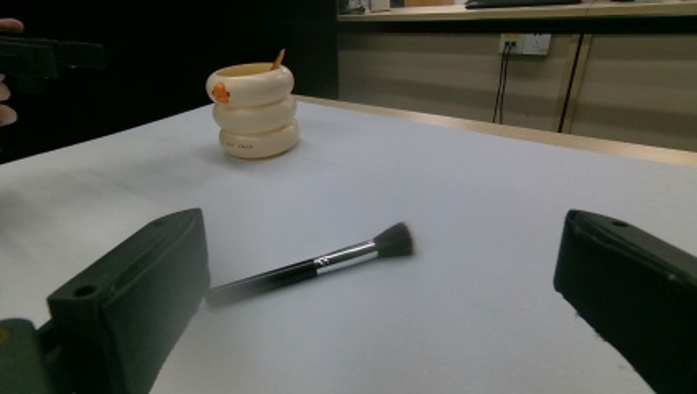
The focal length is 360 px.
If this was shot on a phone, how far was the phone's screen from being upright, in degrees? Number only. 30
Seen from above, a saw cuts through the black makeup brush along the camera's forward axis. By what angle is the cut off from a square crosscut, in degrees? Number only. 17
